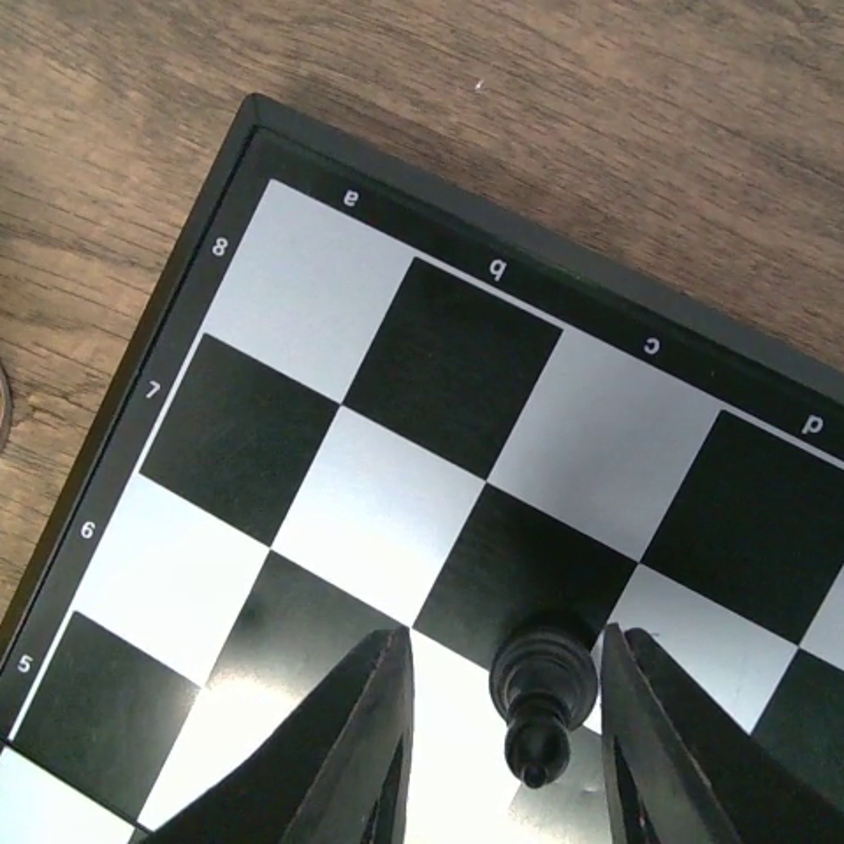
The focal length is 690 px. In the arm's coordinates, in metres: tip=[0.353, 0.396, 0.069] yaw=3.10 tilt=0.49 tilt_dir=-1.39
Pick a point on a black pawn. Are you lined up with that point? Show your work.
Black pawn: pixel (542, 676)
Spot straight below the gripper: (525, 613)
Offset right in the image ~ 0.003 m
Offset up in the image ~ -0.008 m
Image right, in the arm's axes = (cos(yaw), sin(yaw)) = (cos(3.10), sin(3.10)) = (-0.999, 0.042)
Image up, in the arm's axes = (-sin(yaw), cos(yaw)) = (-0.042, -0.999)
Move = offset right * image right + offset up * image up = 0.003 * (-0.999, 0.042) + (-0.008) * (-0.042, -0.999) = (-0.003, 0.008) m
New position = tip + move = (0.353, 0.396) + (-0.003, 0.008) = (0.350, 0.404) m
Length of the move = sqrt((-0.003)**2 + 0.008**2) = 0.009 m
Lined up (within 0.02 m)? 0.009 < 0.02, so yes
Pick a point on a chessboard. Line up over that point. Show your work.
Chessboard: pixel (394, 408)
Spot straight below the gripper: (525, 613)
Offset right in the image ~ -0.025 m
Offset up in the image ~ 0.038 m
Image right, in the arm's axes = (cos(yaw), sin(yaw)) = (cos(3.10), sin(3.10)) = (-0.999, 0.042)
Image up, in the arm's axes = (-sin(yaw), cos(yaw)) = (-0.042, -0.999)
Move = offset right * image right + offset up * image up = -0.025 * (-0.999, 0.042) + 0.038 * (-0.042, -0.999) = (0.023, -0.039) m
New position = tip + move = (0.353, 0.396) + (0.023, -0.039) = (0.376, 0.357) m
Length of the move = sqrt(0.023**2 + (-0.039)**2) = 0.045 m
Lined up already (within 0.02 m)? 0.045 >= 0.02, so no
